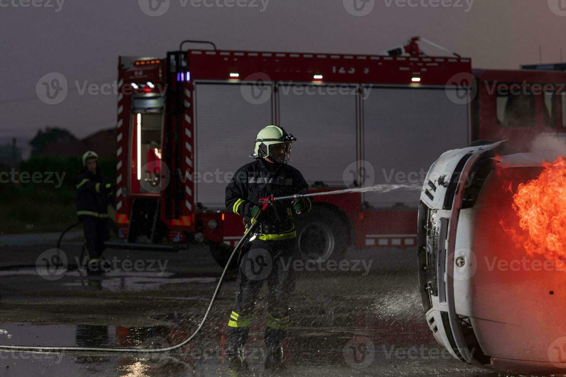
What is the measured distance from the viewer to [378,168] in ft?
72.1

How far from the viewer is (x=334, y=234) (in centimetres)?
2105

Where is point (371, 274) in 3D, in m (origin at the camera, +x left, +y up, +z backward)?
(-1.31, -1.26, -20.50)

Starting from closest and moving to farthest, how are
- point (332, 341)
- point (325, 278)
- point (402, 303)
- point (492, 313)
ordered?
point (492, 313)
point (332, 341)
point (402, 303)
point (325, 278)

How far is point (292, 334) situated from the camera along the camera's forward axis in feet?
40.0

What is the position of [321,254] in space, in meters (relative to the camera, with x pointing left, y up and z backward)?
(-0.58, -1.00, -20.97)

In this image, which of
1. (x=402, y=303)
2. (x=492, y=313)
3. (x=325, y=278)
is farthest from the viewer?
(x=325, y=278)

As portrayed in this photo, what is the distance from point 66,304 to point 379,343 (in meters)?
5.45

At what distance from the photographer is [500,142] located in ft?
27.3

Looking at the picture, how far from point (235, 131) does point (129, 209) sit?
232cm

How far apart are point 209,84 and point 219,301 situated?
5.57 meters

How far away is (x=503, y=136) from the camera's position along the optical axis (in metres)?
22.6

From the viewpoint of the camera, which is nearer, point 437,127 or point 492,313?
point 492,313

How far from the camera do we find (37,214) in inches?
2726

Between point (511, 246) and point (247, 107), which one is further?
point (247, 107)

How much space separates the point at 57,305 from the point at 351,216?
259 inches

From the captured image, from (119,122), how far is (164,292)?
5298 mm

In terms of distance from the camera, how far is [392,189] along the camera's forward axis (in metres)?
20.9

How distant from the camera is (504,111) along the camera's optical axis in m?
22.7

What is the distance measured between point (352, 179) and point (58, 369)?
39.9 ft

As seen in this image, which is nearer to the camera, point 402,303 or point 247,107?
point 402,303

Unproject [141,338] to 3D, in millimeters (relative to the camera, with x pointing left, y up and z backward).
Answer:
(1222, -1295, -11984)

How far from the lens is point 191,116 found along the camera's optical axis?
67.7 ft
